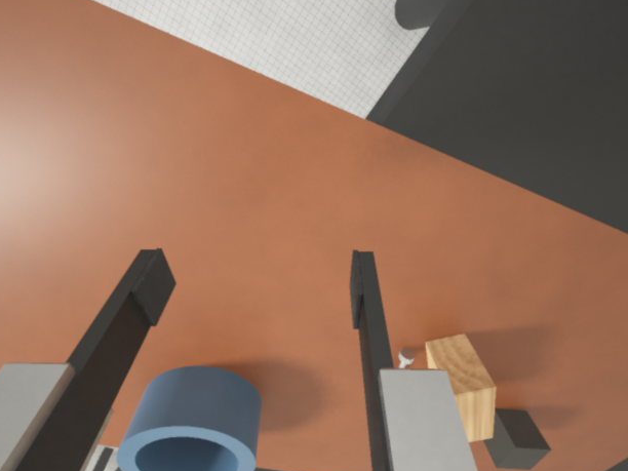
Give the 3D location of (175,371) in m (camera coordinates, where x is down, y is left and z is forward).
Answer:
(0.109, 0.110, 0.254)

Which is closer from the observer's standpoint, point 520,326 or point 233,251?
point 233,251

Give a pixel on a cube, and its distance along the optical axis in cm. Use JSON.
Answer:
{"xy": [515, 440], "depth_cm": 28.1}

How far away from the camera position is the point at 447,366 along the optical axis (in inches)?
9.11

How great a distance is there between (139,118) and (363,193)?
12.6cm

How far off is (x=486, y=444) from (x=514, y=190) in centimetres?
26.3

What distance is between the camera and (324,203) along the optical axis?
190mm

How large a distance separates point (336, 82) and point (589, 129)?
29.59 inches

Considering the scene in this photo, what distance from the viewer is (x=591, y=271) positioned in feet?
0.741

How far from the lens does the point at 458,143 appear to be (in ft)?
0.576

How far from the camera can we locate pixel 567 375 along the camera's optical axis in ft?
0.937

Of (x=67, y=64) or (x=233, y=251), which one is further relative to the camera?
(x=233, y=251)

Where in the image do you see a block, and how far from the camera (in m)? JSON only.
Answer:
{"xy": [466, 383], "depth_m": 0.218}

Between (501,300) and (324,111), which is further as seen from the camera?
(501,300)

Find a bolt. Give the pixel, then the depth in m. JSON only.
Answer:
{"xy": [405, 357], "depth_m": 0.249}

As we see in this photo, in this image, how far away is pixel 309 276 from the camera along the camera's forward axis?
21.7 centimetres

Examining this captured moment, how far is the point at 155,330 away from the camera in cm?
23.6

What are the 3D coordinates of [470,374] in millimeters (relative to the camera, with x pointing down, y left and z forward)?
(97, -110, 223)

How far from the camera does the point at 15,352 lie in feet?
0.791

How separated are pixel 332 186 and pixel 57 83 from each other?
0.473ft
